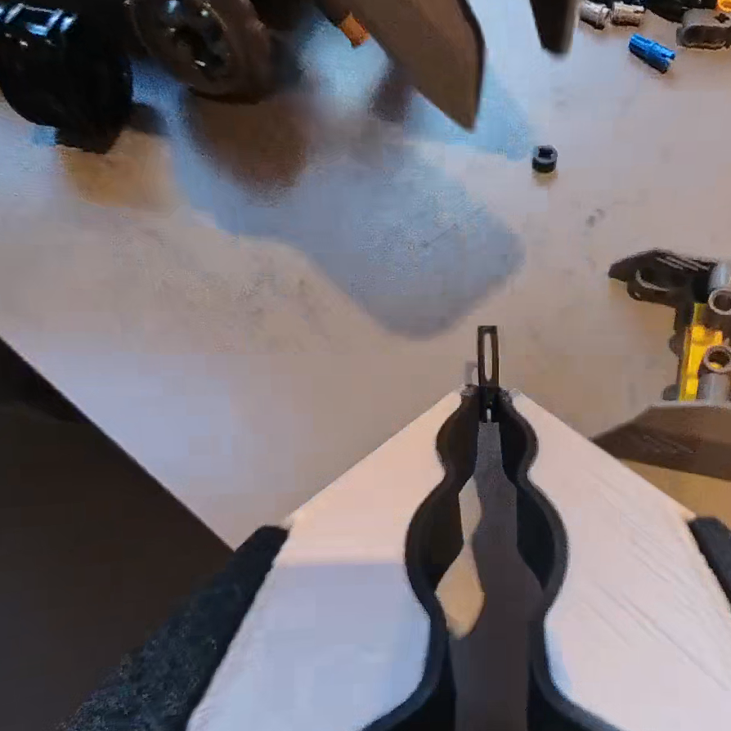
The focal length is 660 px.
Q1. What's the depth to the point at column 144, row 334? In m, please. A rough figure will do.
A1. 0.19 metres.

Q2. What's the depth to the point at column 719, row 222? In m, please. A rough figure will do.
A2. 0.19 metres.

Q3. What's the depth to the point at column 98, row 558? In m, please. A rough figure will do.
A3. 0.26 metres.

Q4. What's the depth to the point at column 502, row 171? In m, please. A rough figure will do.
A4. 0.21 metres.

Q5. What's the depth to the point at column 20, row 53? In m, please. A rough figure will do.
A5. 0.21 metres.

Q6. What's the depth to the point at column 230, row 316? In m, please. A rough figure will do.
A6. 0.19 metres.

